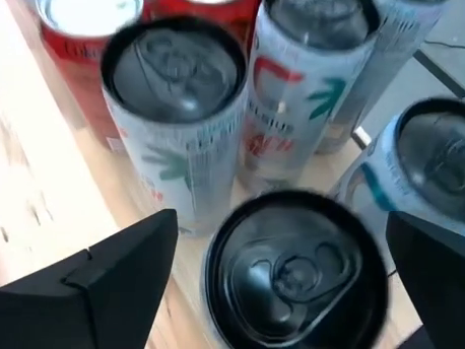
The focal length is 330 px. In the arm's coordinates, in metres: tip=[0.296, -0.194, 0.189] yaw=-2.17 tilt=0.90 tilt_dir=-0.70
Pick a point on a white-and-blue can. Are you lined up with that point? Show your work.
White-and-blue can: at (295, 273)
Spot straight below the gripper: (270, 248)
Gap right in the image ≈ 0.010 m
Gap up in the image ≈ -0.009 m
Image right, in the arm's axes = (cos(yaw), sin(yaw)) = (cos(-2.17), sin(-2.17)) = (-0.564, -0.826)
Image up, in the arm's axes = (-sin(yaw), cos(yaw)) = (0.826, -0.564)
Move = gap right × image right + gap up × image up = 0.010 × (-0.564, -0.826) + (-0.009) × (0.826, -0.564) = (-0.013, -0.003) m
New position = tip + move = (0.296, -0.194) + (-0.013, -0.003) = (0.283, -0.197) m
Length of the move = √((-0.013)² + (-0.003)²) = 0.013 m
Lined up (within 0.02 m)? 0.013 < 0.02, so yes
